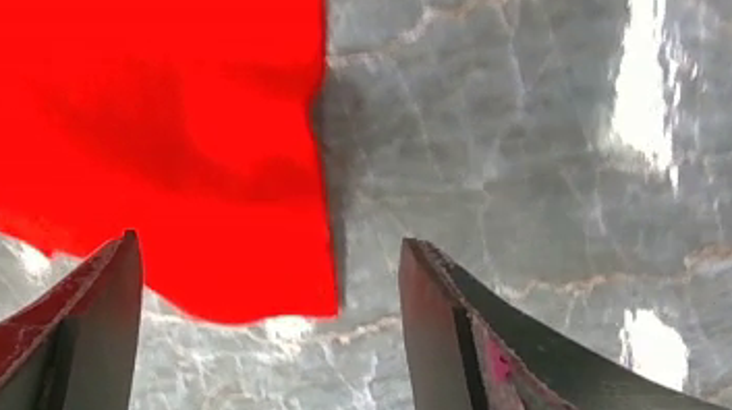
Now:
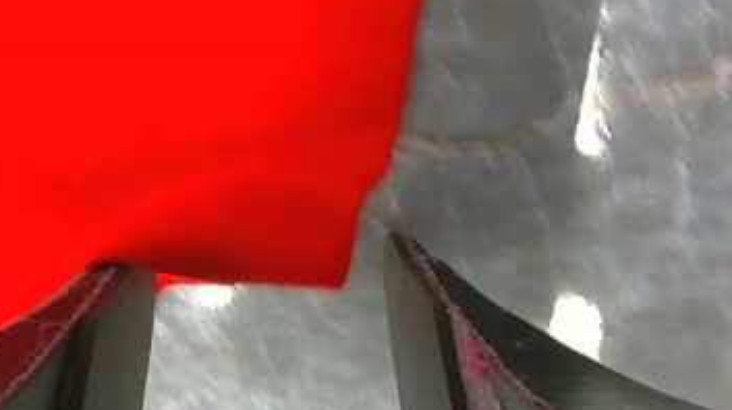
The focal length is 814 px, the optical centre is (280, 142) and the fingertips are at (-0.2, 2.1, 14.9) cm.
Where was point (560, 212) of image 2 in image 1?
[428, 103]
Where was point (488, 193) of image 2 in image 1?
[373, 93]
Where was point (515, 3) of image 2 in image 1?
out of view
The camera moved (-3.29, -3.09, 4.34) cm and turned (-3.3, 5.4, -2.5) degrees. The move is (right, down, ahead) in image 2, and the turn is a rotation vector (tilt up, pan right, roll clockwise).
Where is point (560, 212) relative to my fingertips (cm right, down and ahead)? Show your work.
Match in image 1: (428, 103)
Lens distortion: small
Without the rotation = (428, 103) rotated by (3.3, -5.4, 2.5) degrees = (353, 61)
Shift in x = 353 - 560 = -207 px
Pixels from centre = 353 - 280 = 73 px
Depth = (focal length * move right - pixels from centre * move ahead) / shift = (814 * (-3.29) - 73 * 4.34) / (-207) = (-2678.06 - 316.82) / (-207) = -2994.88 / (-207) = 14.5 cm
Right of the camera = (x - centre x) * depth / focal length = (560 - 280) * 14.5 / 814 = 5.0 cm
Down from the camera = (y - centre y) * depth / focal length = (212 - 142) * 14.5 / 814 = 1.2 cm
From the fingertips = (right, down, depth) - fingertips = (5.0, 1.2, 14.5) - (-0.2, 2.1, 14.9) = (5.2, -0.9, -0.4) cm
Between the fingers? no
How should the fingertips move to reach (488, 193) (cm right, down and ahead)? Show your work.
Match in image 1: (373, 93)
Lens distortion: small
Without the rotation = (373, 93) rotated by (3.3, -5.4, 2.5) degrees = (299, 49)
Shift in x = 299 - 488 = -189 px
Pixels from centre = 299 - 280 = 19 px
Depth = (focal length * move right - pixels from centre * move ahead) / shift = (814 * (-3.29) - 19 * 4.34) / (-189) = (-2678.06 - 82.46) / (-189) = -2760.52 / (-189) = 14.6 cm
Right of the camera = (x - centre x) * depth / focal length = (488 - 280) * 14.6 / 814 = 3.7 cm
Down from the camera = (y - centre y) * depth / focal length = (193 - 142) * 14.6 / 814 = 0.9 cm
From the fingertips = (right, down, depth) - fingertips = (3.7, 0.9, 14.6) - (-0.2, 2.1, 14.9) = (3.9, -1.2, -0.3) cm
Between the fingers? maybe
